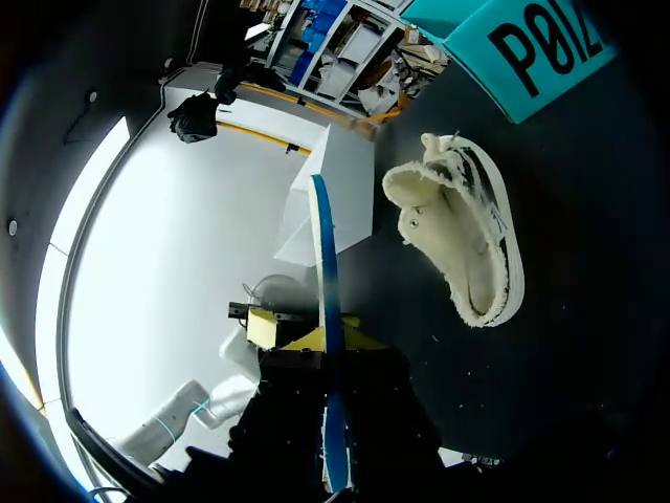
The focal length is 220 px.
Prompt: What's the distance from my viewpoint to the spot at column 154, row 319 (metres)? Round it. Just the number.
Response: 1.1

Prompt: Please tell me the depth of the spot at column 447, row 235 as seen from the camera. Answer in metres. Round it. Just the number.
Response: 0.2

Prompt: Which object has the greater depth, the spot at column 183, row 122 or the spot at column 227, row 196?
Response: spot at column 227, row 196

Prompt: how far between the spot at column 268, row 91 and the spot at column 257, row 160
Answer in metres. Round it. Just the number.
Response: 0.7

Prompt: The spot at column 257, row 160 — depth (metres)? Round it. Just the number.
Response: 1.7

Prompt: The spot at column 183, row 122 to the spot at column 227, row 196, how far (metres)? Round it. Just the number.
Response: 0.7

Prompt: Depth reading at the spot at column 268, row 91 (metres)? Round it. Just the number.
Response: 1.6

